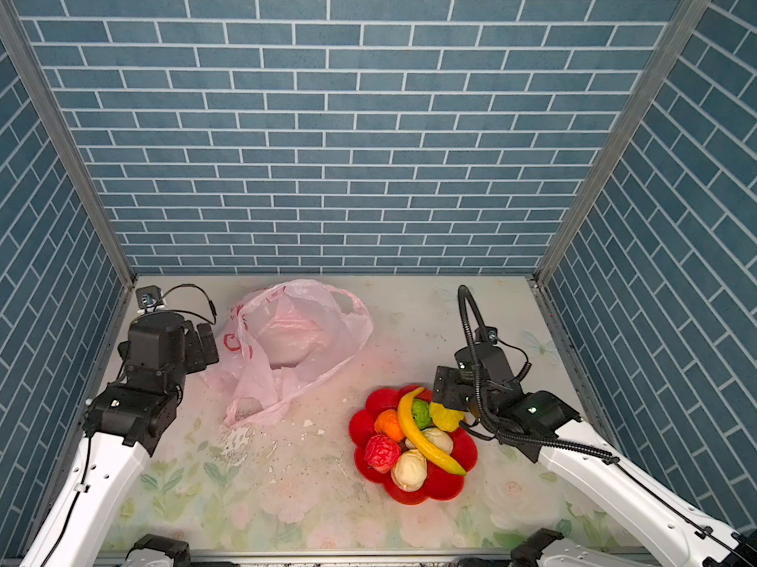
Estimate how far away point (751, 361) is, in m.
0.67
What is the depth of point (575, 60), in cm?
83.9
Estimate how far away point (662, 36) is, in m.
0.81
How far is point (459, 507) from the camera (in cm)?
84.2
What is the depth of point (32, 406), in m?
0.85
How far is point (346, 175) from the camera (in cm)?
102.5
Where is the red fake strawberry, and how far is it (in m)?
(381, 451), 0.833 m
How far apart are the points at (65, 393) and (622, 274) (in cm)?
126.2
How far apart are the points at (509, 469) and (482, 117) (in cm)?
73.6
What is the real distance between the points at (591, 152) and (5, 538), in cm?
142.5
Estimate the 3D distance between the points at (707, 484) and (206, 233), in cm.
117.3
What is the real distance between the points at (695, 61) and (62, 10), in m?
1.13
